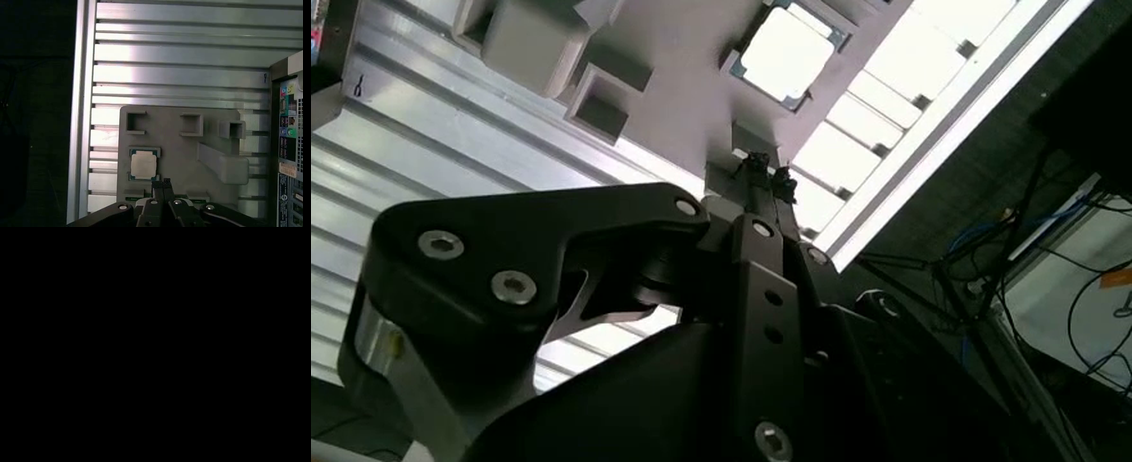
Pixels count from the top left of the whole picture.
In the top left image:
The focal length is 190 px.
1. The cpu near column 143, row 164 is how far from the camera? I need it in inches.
12.7 in.
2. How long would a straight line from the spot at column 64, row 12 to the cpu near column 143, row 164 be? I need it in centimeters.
125.0 cm.
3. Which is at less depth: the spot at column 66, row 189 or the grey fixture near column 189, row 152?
The grey fixture near column 189, row 152.
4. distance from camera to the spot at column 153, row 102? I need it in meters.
0.347 m.
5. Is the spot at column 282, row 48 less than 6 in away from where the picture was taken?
No.
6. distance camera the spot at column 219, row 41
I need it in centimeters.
34.8 cm.
